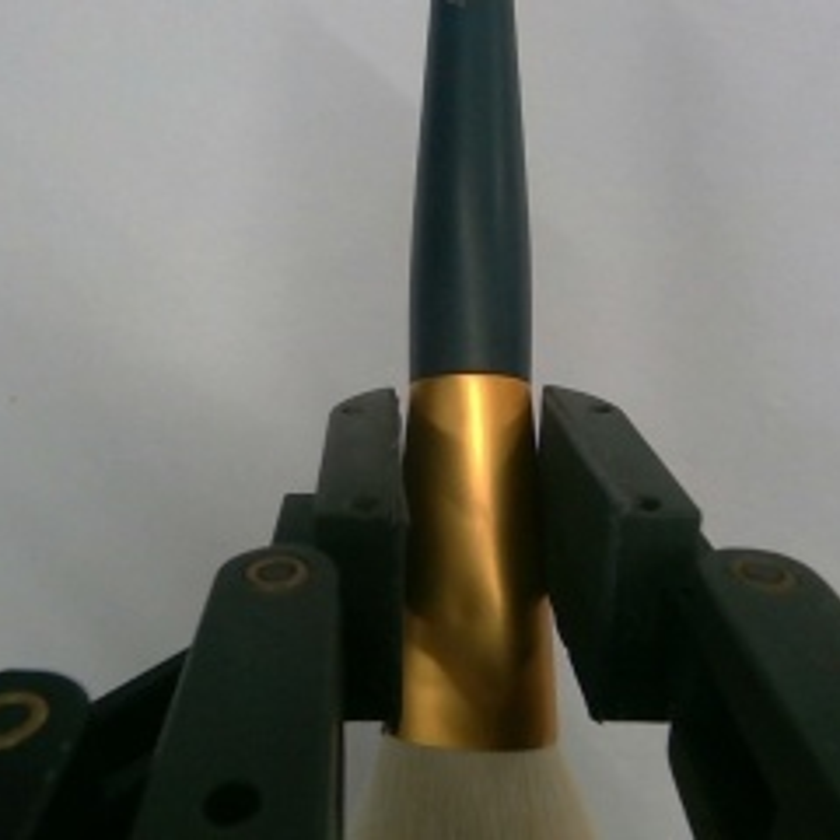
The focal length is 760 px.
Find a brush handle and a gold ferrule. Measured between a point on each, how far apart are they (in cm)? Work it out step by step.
Brush handle: at (467, 260), depth ~ 9.4 cm
Gold ferrule: at (477, 624), depth ~ 8.6 cm
Difference in the image plane ~ 4.3 cm
Depth difference = 9.4 - 8.6 = 0.8 cm
Straight-line distance = sqrt(difference in the image plane**2 + depth difference**2) = sqrt(4.3**2 + 0.8**2) = 4.4 cm
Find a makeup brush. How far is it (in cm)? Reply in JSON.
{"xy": [467, 316], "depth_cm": 9.4}
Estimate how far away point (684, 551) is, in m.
0.073
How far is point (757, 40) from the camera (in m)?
0.186
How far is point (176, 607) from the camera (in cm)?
18.0
